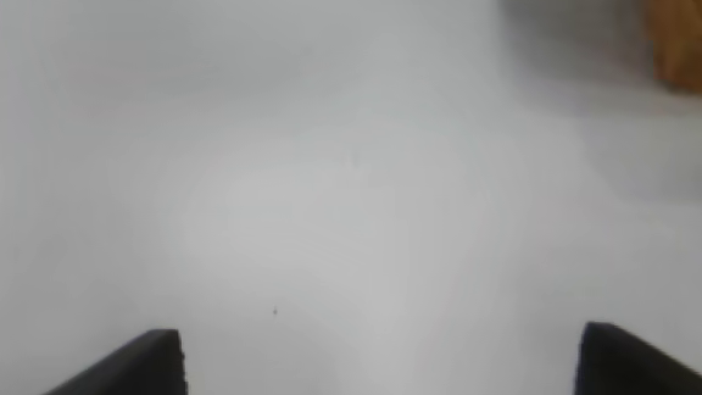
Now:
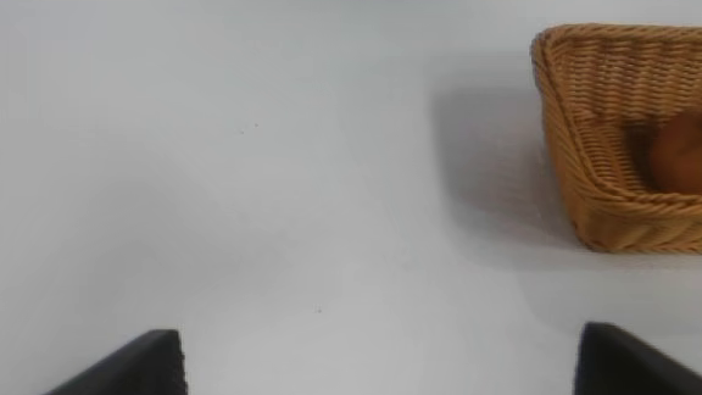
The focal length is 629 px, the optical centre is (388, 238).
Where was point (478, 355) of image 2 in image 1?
[523, 216]
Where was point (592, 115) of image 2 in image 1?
out of view
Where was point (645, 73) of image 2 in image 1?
out of view
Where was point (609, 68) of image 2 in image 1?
out of view
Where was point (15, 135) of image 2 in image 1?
out of view
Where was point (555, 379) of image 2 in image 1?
[609, 248]
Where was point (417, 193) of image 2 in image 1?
[466, 6]
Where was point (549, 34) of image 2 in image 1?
out of view
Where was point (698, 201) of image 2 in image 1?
out of view
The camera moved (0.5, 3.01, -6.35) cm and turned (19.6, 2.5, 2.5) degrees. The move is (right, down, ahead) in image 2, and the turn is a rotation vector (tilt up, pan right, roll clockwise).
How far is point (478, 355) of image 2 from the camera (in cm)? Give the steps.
Match in image 1: (523, 216)
Lens distortion: small
Corrected for the turn = (523, 216) rotated by (-19.6, -2.5, -2.5) degrees = (504, 431)
Parallax in y = 431 - 355 = 76 px
Pixels from centre = 431 - 238 = 193 px
Depth = (focal length * move down - pixels from centre * move ahead) / parallax = (629 * 3.01 - 193 * (-6.35)) / 76 = (1893.29 - (-1225.55)) / 76 = 3118.84 / 76 = 41.0 cm
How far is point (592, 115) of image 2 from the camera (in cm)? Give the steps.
Match in image 1: out of view, so can't triangulate
Estimated depth: about 53.9 cm
